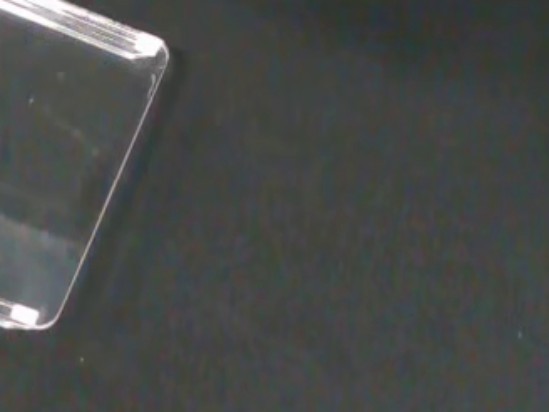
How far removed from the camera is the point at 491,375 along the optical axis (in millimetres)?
301

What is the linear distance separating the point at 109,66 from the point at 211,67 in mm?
32

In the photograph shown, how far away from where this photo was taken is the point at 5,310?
0.275 meters

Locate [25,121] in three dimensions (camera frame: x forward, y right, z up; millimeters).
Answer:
(295, -72, 25)

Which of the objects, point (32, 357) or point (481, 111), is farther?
point (481, 111)

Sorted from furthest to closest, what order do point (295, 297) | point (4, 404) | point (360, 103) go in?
1. point (360, 103)
2. point (295, 297)
3. point (4, 404)

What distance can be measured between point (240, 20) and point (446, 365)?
125 mm

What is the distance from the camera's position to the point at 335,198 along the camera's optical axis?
1.020 feet

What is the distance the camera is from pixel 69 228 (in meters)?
0.286

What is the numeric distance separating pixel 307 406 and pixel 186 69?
108 millimetres

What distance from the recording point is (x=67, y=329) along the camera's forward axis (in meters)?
0.278

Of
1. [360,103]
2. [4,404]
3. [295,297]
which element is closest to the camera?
[4,404]

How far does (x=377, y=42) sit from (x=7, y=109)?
0.122 metres

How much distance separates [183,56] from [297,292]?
0.270 feet

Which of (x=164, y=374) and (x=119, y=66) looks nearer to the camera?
(x=164, y=374)

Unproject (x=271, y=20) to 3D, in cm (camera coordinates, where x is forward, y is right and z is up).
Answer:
(32.9, -0.1, 6.0)

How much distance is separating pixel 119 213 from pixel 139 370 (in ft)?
0.150

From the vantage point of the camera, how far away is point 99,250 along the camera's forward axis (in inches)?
11.33

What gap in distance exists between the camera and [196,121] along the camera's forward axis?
0.310m

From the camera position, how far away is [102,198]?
292 millimetres

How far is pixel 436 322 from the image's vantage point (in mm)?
304

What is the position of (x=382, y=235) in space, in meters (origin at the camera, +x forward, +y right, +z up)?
(0.310, 0.033, -0.009)

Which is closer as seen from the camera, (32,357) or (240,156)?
(32,357)
